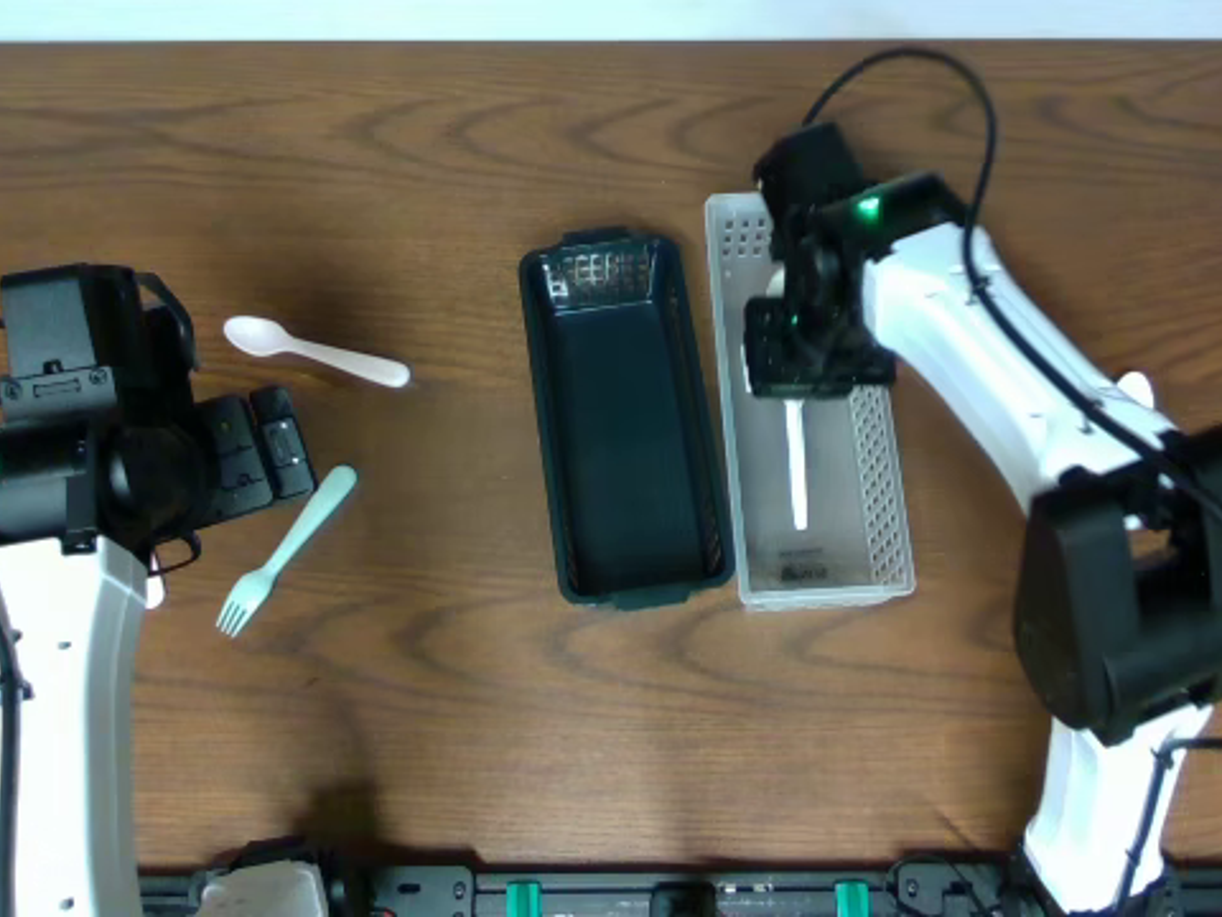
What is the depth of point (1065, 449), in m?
0.50
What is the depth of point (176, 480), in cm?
56.8
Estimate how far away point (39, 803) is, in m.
0.41
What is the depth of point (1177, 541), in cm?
54.2
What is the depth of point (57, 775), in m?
0.41
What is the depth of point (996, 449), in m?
0.56
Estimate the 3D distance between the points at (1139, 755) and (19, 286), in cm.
55.5
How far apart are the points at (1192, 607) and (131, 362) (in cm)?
49.2
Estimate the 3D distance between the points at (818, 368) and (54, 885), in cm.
54.2
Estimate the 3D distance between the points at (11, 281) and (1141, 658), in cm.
52.0
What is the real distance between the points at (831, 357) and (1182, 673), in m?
0.32
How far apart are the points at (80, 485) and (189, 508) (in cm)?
15.1
